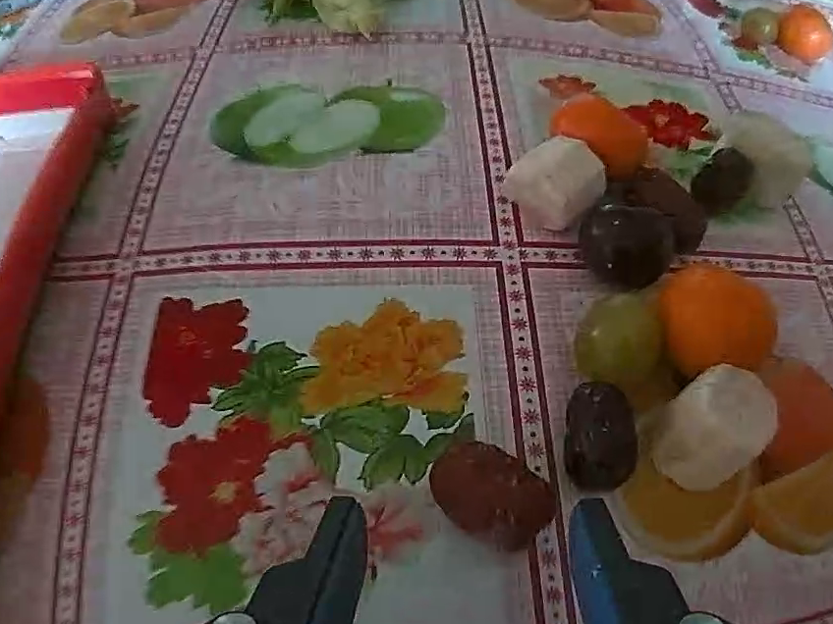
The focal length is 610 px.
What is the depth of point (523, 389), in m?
0.163
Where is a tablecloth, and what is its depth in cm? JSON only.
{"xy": [317, 223], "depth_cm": 18.2}
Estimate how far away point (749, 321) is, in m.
0.151
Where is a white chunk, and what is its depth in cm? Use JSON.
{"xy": [716, 425], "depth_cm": 13.5}
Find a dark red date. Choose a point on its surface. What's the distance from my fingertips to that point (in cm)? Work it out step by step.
Where the fingertips would meet: at (467, 514), depth ≈ 13.1 cm
Dark red date: at (492, 494), depth ≈ 13.2 cm
Ahead = object depth - fingertip depth = 13.2 - 13.1 = 0.1 cm
Right of the fingertips ≈ 0.6 cm
Down from the fingertips ≈ -0.4 cm
Total distance = √(ahead² + right² + down²) = √(0.1² + 0.6² + (-0.4)²) = 0.7 cm
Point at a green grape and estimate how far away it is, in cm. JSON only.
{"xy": [618, 337], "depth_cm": 15.1}
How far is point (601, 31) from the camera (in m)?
0.265
